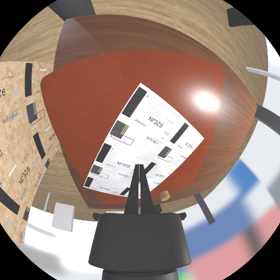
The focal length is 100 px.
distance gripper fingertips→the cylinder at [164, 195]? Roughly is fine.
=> around 23 cm
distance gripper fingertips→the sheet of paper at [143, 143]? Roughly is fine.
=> around 5 cm
